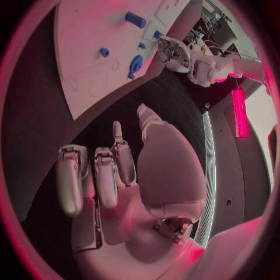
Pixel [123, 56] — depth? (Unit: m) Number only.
0.167
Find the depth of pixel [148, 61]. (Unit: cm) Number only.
30.4
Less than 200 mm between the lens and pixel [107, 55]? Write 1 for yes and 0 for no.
1
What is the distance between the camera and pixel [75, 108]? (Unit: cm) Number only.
15.2
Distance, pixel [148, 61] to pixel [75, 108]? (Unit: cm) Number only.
34.8
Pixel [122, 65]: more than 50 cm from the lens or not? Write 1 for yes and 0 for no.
0
